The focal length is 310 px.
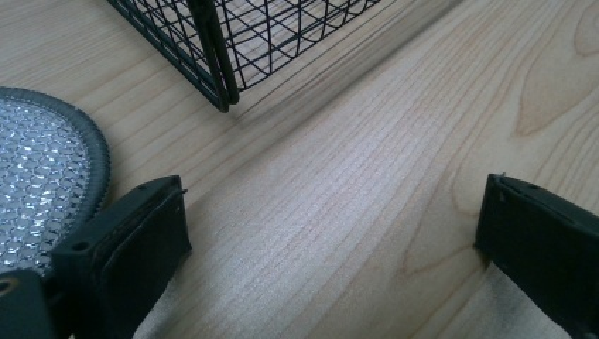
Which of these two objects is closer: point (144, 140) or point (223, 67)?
point (223, 67)

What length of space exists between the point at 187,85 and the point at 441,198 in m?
0.105

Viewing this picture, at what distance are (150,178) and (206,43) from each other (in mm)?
51

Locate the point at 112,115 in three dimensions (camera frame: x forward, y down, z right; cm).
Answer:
(11.7, -2.1, -7.2)

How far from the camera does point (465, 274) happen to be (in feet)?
0.295

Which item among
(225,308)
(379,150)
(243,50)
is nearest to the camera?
(225,308)

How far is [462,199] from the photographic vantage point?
0.100 metres

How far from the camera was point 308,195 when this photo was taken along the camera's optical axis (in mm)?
102

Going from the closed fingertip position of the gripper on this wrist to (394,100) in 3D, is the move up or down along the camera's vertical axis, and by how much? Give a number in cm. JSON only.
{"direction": "up", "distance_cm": 3.3}

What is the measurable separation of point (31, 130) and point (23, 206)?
0.027m

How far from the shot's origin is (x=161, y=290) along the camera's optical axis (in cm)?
7.3

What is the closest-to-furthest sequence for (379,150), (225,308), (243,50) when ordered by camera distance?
(225,308), (379,150), (243,50)

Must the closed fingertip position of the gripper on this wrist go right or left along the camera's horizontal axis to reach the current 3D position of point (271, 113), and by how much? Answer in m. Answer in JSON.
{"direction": "left", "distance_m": 0.021}

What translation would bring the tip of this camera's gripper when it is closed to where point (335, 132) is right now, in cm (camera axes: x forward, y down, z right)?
(0.0, -2.0, 0.3)

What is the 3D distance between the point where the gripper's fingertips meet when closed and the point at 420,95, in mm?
52

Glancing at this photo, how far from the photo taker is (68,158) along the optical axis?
9.7 cm

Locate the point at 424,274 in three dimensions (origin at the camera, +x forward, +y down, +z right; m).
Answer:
(0.090, 0.031, 0.037)

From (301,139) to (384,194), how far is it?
35mm

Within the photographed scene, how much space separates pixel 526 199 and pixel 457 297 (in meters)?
0.035

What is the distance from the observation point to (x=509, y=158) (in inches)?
4.21

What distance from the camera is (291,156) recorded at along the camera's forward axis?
0.108 m

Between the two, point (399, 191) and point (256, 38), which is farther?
point (256, 38)

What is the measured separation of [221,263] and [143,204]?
0.033m

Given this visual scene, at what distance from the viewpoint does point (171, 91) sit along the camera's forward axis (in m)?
0.123

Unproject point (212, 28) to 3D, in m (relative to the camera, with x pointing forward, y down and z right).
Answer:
(0.078, -0.036, -0.022)

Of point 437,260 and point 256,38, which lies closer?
point 437,260

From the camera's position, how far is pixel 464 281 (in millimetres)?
89
